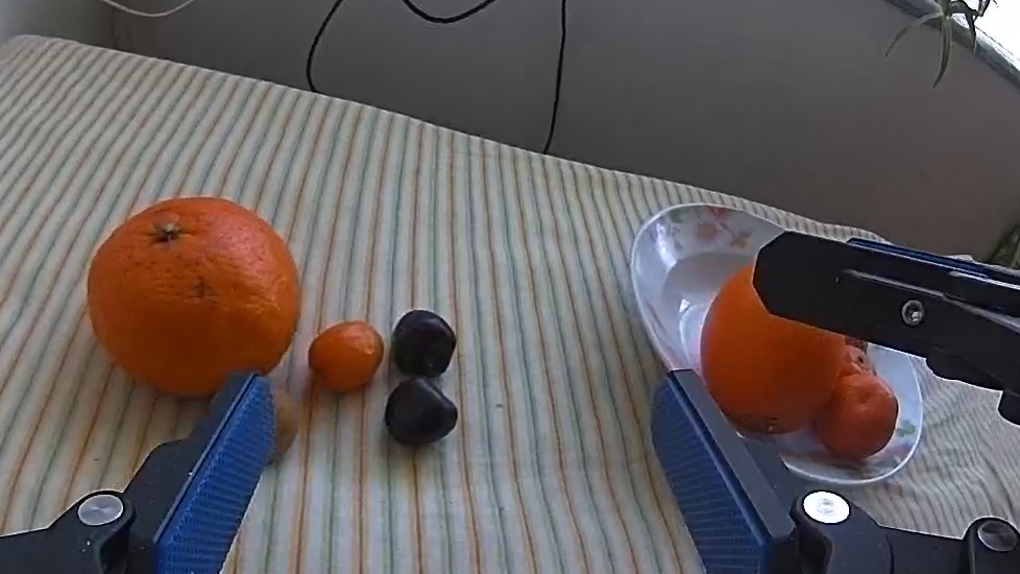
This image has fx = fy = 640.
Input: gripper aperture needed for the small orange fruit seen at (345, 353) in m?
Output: 0.028 m.
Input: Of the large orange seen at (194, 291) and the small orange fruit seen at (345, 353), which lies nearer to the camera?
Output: The large orange.
